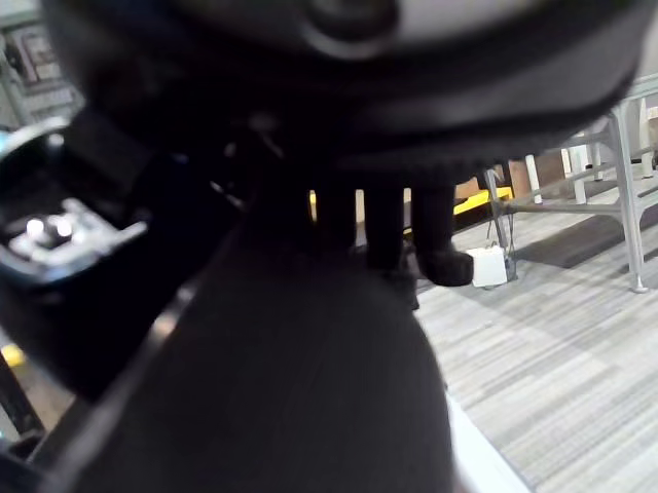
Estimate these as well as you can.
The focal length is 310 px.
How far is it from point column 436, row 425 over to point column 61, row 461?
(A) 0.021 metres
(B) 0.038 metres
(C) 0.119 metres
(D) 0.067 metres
(D)
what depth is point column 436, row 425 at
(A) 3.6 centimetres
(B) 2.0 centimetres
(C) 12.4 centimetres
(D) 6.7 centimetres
(D)
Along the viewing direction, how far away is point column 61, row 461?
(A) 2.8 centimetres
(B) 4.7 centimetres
(B)
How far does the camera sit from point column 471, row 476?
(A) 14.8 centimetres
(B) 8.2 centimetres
(A)
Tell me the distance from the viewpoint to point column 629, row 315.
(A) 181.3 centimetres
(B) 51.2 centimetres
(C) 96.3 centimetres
(C)
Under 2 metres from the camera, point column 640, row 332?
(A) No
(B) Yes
(B)
